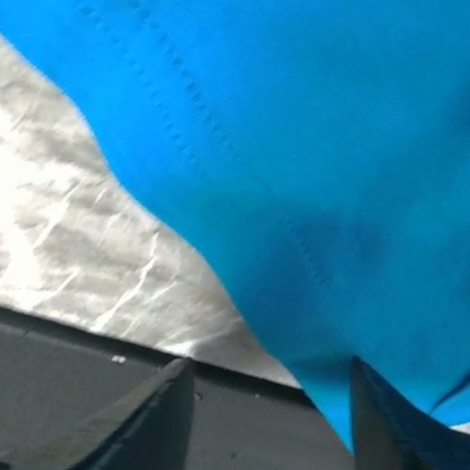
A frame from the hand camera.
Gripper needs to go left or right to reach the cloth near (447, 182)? right
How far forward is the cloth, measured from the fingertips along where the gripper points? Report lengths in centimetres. 1
